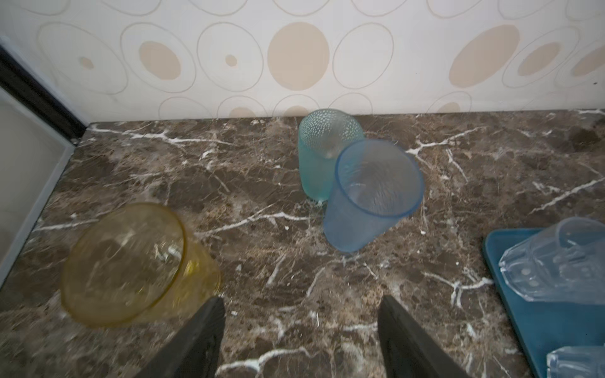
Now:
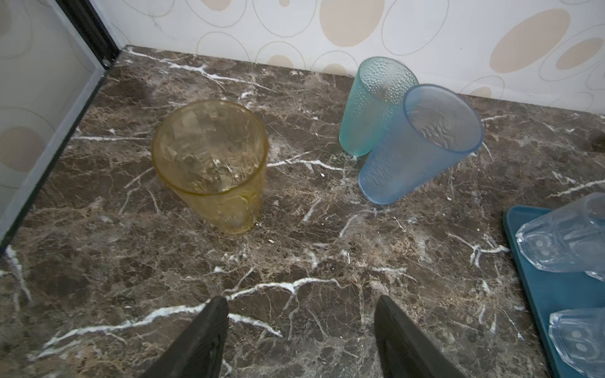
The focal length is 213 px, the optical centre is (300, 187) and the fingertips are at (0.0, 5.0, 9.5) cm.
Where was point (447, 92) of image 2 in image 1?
[386, 143]
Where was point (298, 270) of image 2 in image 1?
[263, 342]
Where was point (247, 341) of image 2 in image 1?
out of view
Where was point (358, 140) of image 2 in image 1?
[318, 187]
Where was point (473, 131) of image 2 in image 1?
[414, 187]
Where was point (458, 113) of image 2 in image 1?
[397, 169]
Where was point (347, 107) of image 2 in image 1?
[299, 160]
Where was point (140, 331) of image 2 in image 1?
out of view
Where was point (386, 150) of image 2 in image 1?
[332, 208]
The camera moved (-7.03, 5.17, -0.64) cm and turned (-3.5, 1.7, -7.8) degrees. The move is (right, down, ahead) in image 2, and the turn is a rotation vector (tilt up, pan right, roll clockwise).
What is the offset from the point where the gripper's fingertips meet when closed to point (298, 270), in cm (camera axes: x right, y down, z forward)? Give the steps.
In image 1: (263, 342)
Lens distortion: small
Without the rotation = (263, 342) rotated by (3.5, -1.7, 7.8) degrees = (239, 317)
Parallax in x = 239 - 298 = -59 px
Pixels from centre = 239 - 300 = -61 px
Depth = (focal length × move right - pixels from centre × move ahead) / parallax = (213 × (-7.03) - (-61) × (-0.64)) / (-59) = (-1497.39 - 39.04) / (-59) = -1536.43 / (-59) = 26.0 cm
Right of the camera ≈ -0.2 cm
Down from the camera ≈ 9.5 cm
From the fingertips = (right, down, depth) - fingertips = (-0.2, 9.5, 26.0) - (0.0, 5.0, 9.5) = (-0.2, 4.5, 16.5) cm
Between the fingers? no
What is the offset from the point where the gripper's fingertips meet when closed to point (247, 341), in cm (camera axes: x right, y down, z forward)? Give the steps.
In image 1: out of view, so can't triangulate
Depth ≈ 22.8 cm
Right of the camera ≈ -5.6 cm
Down from the camera ≈ 15.5 cm
From the fingertips = (right, down, depth) - fingertips = (-5.6, 15.5, 22.8) - (0.0, 5.0, 9.5) = (-5.6, 10.5, 13.3) cm
Between the fingers? no
